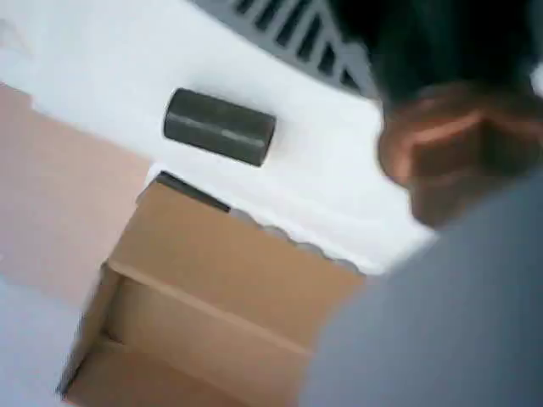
camera depth of point x=120, y=303	8.8 in
